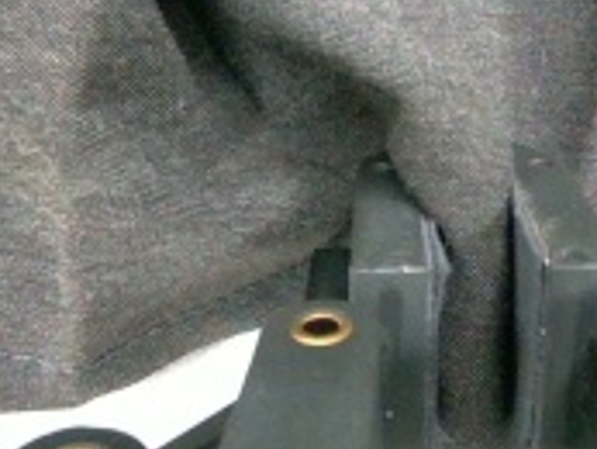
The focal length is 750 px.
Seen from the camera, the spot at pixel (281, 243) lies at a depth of 10.5 cm.
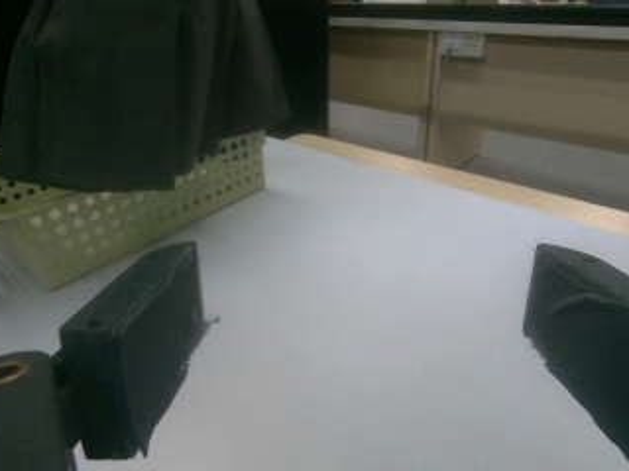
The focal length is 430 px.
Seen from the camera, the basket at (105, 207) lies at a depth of 39.5 cm.
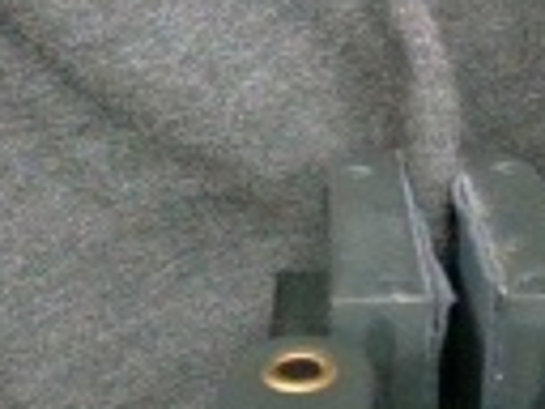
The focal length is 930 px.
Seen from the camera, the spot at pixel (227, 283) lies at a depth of 12.3 cm.
